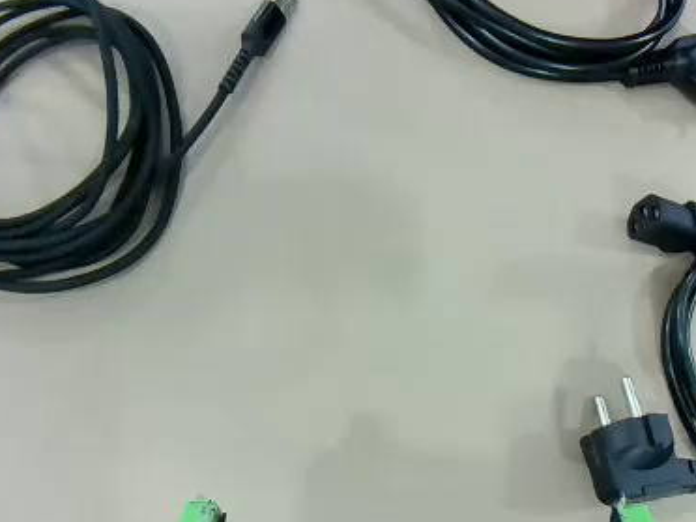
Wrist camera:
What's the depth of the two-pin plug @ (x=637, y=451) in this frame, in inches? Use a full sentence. Looking through the camera, the two-pin plug @ (x=637, y=451) is about 9.0 inches away.
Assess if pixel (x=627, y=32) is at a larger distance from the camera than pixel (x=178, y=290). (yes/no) Yes.
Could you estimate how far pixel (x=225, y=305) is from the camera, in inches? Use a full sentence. The camera's distance to pixel (x=225, y=305) comes out to 10.0 inches.
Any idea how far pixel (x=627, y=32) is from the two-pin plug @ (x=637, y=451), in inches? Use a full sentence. The estimated distance from the two-pin plug @ (x=637, y=451) to pixel (x=627, y=32) is 7.9 inches.
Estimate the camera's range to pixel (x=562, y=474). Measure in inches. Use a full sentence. The camera is separated from pixel (x=562, y=474) by 9.9 inches.
